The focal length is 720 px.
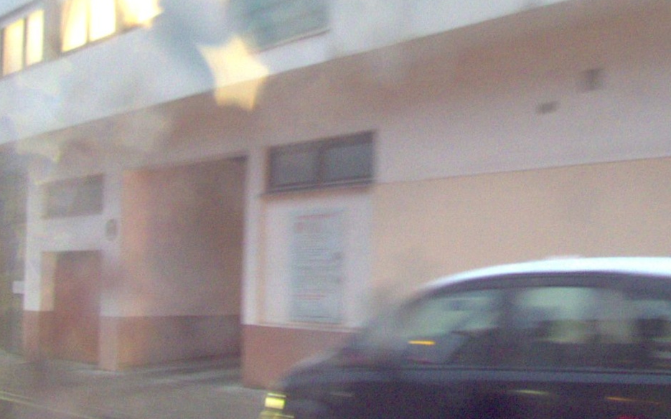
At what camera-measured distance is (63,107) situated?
12811 mm

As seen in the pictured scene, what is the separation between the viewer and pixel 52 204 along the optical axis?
14903mm

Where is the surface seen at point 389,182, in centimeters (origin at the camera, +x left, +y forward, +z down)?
(-67, 880, -31)

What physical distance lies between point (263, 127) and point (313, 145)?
1.03 meters

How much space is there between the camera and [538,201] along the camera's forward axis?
24.4 ft

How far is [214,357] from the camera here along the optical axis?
1414 cm

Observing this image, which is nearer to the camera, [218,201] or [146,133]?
[146,133]

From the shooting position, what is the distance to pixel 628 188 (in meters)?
6.84

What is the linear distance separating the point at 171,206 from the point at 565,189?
8365 millimetres

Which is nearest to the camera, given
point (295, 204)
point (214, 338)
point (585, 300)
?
point (585, 300)

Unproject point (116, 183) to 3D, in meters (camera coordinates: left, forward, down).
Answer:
(3.89, 13.03, -0.44)

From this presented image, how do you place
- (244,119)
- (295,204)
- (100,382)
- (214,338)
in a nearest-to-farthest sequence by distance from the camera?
(295,204) < (244,119) < (100,382) < (214,338)

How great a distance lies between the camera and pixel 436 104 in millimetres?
8509

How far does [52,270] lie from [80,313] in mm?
1386

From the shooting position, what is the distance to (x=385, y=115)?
897 cm

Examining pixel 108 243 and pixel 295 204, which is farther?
pixel 108 243

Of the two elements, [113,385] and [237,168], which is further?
[237,168]

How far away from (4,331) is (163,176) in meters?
7.82

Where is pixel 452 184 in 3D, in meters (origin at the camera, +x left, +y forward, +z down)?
(-1.34, 8.18, -0.28)

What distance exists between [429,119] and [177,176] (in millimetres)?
6699

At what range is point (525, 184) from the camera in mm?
7578

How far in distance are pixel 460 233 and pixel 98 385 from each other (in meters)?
6.52

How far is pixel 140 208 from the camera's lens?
13.2 metres
